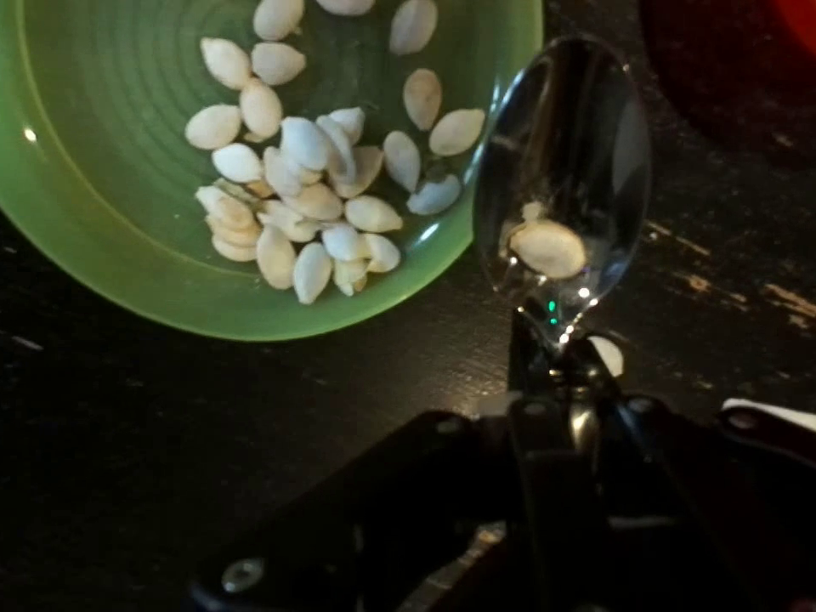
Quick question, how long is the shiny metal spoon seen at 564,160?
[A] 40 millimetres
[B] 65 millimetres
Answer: B
